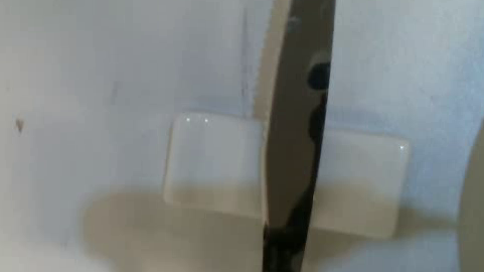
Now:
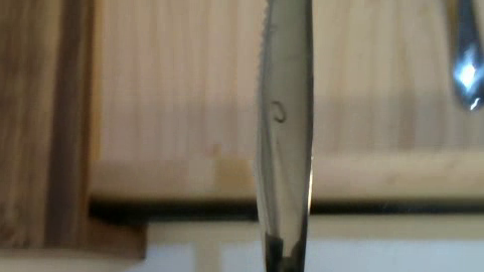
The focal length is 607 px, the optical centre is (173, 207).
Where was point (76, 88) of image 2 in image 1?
out of view
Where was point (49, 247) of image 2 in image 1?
out of view
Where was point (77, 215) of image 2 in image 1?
out of view
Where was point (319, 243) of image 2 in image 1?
out of view
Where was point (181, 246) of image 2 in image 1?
out of view
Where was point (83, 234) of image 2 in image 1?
out of view
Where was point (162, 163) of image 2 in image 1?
out of view
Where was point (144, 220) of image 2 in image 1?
out of view
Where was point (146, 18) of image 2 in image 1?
out of view
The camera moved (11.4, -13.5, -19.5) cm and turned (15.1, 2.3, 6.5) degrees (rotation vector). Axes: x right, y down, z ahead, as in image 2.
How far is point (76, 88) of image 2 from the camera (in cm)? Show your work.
Same point in image 1: out of view, so can't triangulate
Estimated depth ≈ 28.0 cm
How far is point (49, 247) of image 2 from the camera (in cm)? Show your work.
Same point in image 1: out of view, so can't triangulate
Estimated depth ≈ 27.4 cm
